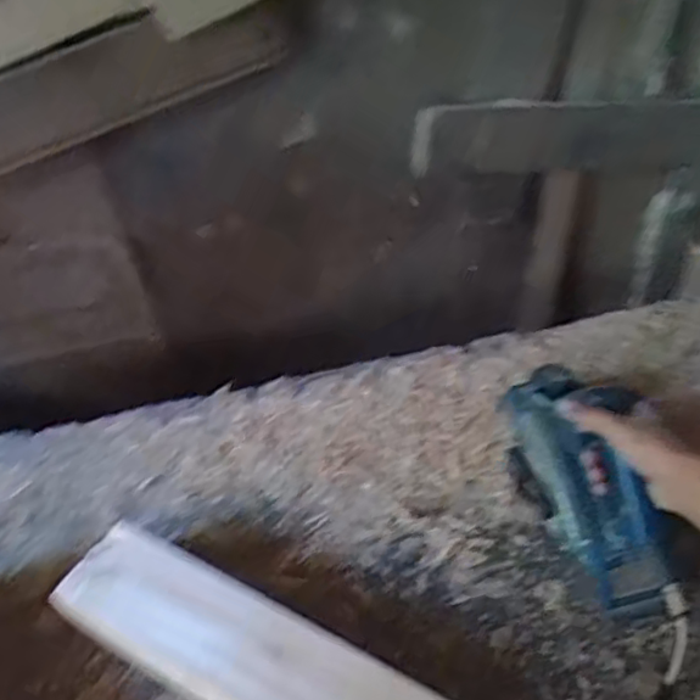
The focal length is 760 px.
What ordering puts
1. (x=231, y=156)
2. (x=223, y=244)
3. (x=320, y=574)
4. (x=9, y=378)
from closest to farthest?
1. (x=320, y=574)
2. (x=231, y=156)
3. (x=223, y=244)
4. (x=9, y=378)

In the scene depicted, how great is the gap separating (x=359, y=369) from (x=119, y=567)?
1.226 feet

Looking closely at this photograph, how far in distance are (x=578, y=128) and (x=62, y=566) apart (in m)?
0.902

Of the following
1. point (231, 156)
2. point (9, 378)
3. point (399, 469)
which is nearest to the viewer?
point (399, 469)

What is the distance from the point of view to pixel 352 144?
1.069m

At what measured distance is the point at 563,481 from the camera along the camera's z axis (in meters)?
0.717

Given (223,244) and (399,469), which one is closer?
(399,469)

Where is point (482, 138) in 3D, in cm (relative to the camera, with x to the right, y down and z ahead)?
(19.7, -31.2, 115.1)

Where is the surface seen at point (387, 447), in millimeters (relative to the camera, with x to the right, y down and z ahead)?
(43, 111, 861)

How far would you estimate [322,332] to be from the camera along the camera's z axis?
1357mm

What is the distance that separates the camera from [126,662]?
67.9cm

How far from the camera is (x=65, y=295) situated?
1.215 m

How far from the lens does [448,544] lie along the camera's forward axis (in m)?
0.756

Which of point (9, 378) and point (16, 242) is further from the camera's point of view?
point (9, 378)

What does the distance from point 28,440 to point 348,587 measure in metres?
0.432

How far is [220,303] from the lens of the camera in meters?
1.292

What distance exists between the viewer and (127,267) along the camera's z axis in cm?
118.4

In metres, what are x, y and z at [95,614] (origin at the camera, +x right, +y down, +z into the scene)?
(-0.224, 0.233, 0.661)

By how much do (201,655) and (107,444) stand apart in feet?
1.085

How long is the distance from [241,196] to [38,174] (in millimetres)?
276

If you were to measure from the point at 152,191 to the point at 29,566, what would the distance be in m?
0.559

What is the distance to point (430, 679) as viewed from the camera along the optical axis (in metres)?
0.672

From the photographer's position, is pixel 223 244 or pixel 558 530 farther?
pixel 223 244
